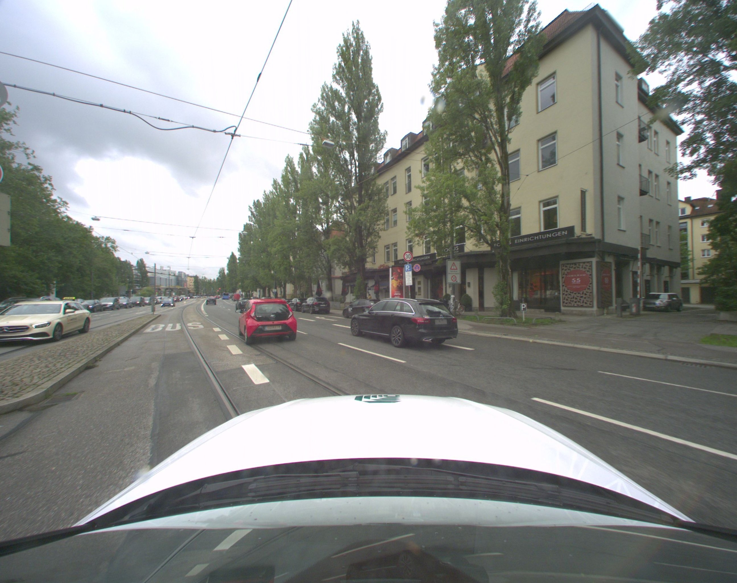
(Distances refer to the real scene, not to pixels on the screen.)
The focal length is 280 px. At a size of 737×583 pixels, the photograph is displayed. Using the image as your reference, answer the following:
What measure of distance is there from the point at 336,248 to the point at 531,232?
53.2ft

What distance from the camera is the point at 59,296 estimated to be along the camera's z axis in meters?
4.73

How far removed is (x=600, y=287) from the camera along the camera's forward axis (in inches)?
646

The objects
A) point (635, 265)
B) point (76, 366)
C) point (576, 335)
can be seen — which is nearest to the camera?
point (76, 366)

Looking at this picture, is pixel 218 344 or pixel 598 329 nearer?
pixel 218 344

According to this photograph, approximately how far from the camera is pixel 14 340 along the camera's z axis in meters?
9.15

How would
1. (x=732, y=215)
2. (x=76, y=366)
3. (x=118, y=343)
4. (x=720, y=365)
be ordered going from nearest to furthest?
1. (x=76, y=366)
2. (x=720, y=365)
3. (x=118, y=343)
4. (x=732, y=215)

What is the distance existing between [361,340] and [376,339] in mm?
561

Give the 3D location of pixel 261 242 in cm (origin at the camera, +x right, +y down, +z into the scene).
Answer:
(-3015, -1249, 7400)

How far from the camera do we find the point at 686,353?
7.16m

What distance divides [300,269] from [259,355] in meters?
36.9

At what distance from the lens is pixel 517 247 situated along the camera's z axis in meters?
20.8

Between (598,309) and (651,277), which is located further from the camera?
(651,277)

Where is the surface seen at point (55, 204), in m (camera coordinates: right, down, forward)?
(-5.37, -1.42, 4.65)

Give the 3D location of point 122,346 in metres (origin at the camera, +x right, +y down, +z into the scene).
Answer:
(-7.81, 1.74, 8.57)

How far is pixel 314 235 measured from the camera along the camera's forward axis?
3512cm

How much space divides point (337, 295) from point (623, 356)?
50027 mm

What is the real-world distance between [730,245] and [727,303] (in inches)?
1124

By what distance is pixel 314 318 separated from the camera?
19.8m

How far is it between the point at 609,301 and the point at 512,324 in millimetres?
8306

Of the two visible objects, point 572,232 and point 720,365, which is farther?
point 572,232

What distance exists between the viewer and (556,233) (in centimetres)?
1741

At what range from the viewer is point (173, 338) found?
10.1 meters
